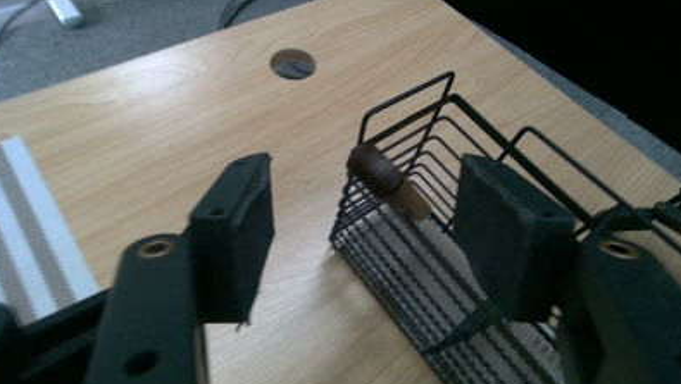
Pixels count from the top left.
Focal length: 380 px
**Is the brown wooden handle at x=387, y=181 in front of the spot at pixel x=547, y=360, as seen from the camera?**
Yes.

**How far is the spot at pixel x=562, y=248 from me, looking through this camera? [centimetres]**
7.8 cm.

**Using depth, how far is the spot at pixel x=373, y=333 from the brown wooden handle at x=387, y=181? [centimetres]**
14.1 cm.

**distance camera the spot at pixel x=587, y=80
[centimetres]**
112.3 cm.

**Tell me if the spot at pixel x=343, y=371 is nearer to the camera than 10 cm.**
No.

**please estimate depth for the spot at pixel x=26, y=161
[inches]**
11.9 in.

